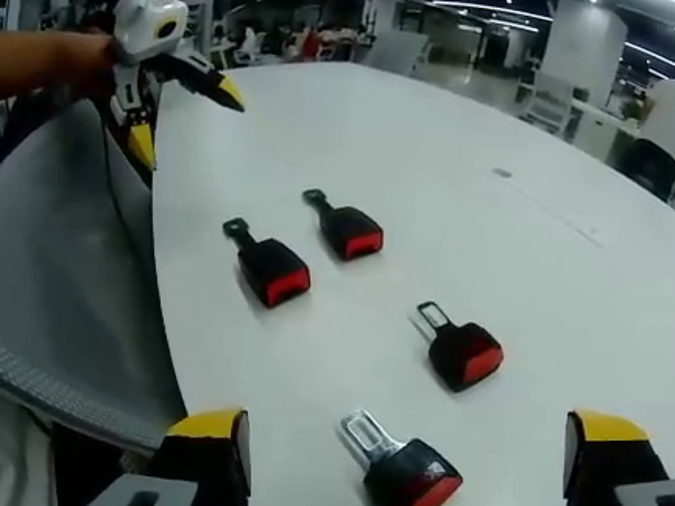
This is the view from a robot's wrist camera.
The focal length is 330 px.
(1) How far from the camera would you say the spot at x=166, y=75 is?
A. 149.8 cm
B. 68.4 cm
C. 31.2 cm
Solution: C. 31.2 cm
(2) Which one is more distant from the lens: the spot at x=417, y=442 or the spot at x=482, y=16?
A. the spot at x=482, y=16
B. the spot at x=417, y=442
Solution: A. the spot at x=482, y=16
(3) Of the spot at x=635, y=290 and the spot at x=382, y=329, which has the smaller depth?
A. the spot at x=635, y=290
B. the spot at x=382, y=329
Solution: B. the spot at x=382, y=329
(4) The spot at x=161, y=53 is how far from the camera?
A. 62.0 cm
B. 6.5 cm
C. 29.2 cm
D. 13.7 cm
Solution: C. 29.2 cm
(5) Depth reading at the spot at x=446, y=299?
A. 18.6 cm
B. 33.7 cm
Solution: B. 33.7 cm
